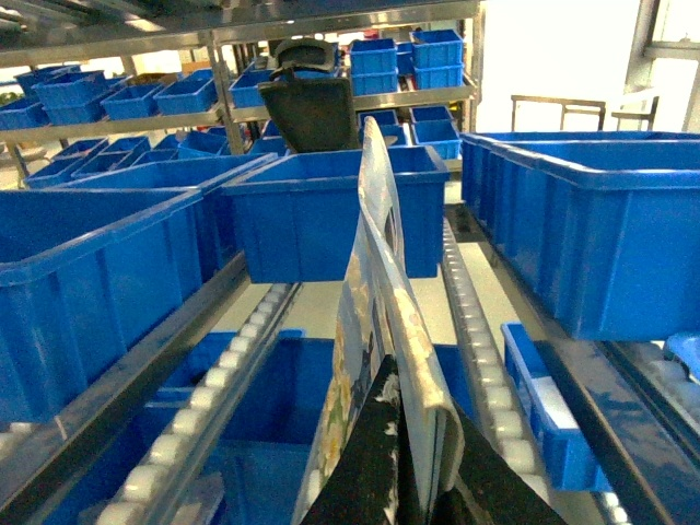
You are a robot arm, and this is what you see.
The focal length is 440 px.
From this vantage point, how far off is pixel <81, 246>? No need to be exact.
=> Maybe 44 centimeters.
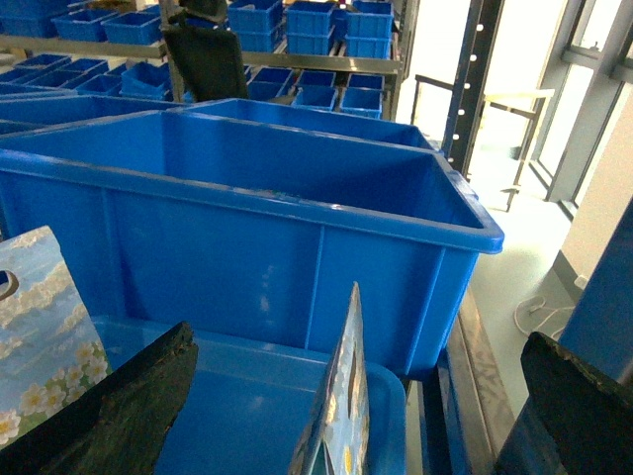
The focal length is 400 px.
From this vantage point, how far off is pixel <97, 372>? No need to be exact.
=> Maybe 31 centimeters.
